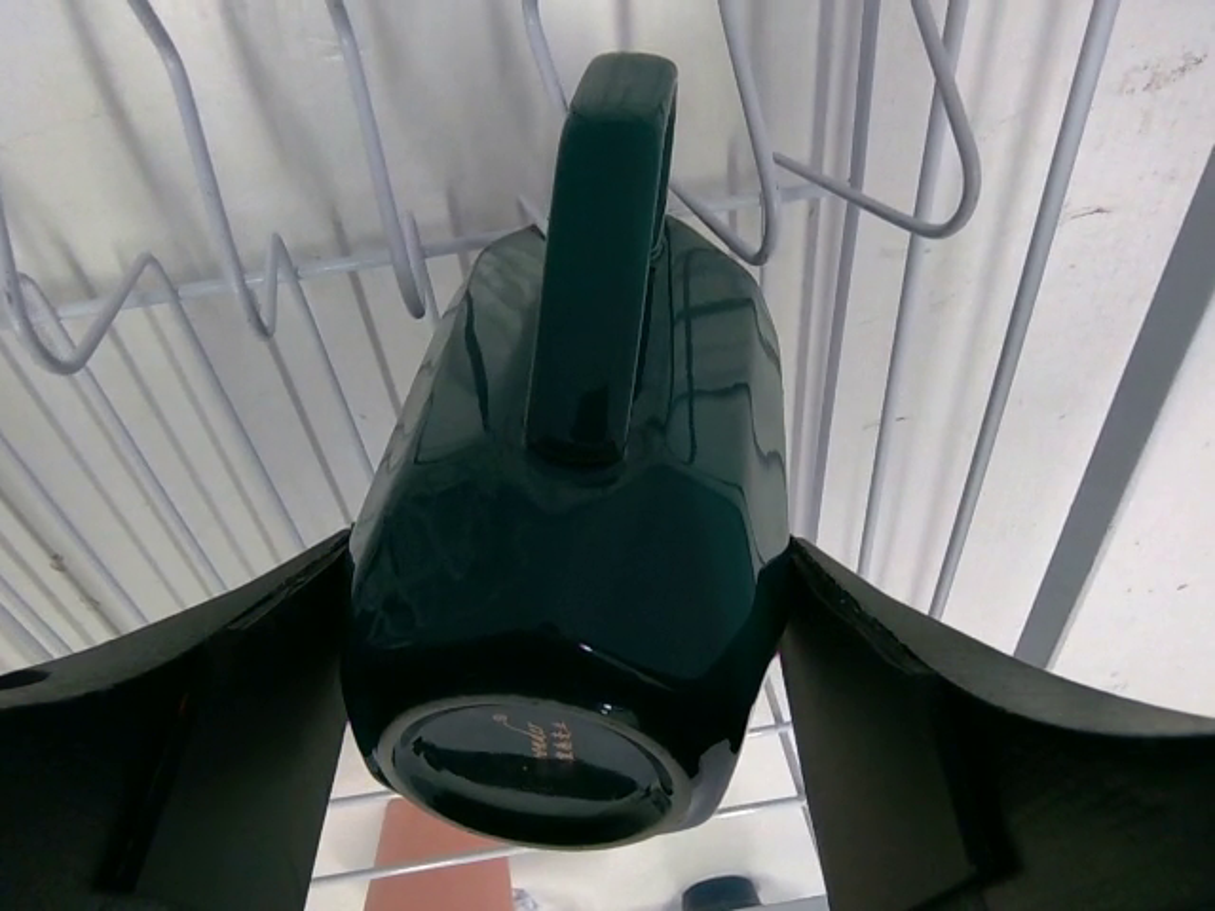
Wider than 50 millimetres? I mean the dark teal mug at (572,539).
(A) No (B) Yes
(B) Yes
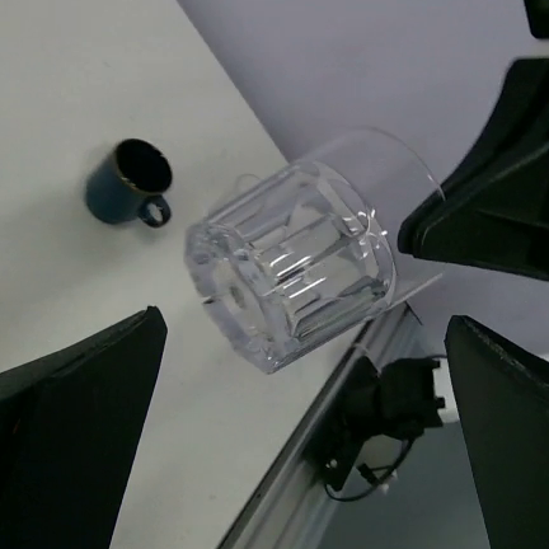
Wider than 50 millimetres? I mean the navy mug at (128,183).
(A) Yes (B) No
(A) Yes
